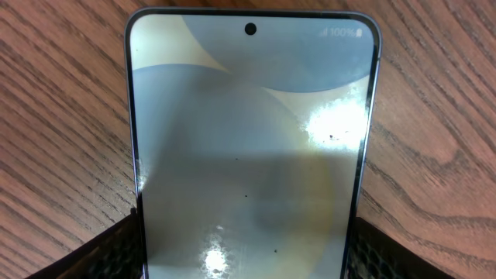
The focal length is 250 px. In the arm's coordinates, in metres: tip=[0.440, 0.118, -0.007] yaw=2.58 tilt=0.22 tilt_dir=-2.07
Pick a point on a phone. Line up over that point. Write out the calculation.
Phone: pixel (252, 80)
Spot straight below the gripper: (246, 229)
Gap right in the picture ≈ 0.002 m
Gap up in the picture ≈ 0.055 m
Picture right, in the arm's axes = (cos(yaw), sin(yaw)) = (cos(2.58), sin(2.58)) = (-0.846, 0.533)
Picture up, in the arm's axes = (-sin(yaw), cos(yaw)) = (-0.533, -0.846)
Move = gap right × picture right + gap up × picture up = 0.002 × (-0.846, 0.533) + 0.055 × (-0.533, -0.846) = (-0.031, -0.045) m
Target = tip + move = (0.440, 0.118) + (-0.031, -0.045) = (0.409, 0.073) m
Length of the move = √((-0.031)² + (-0.045)²) = 0.055 m
Lined up before the move (within 0.02 m)? 0.055 ≥ 0.02, so no
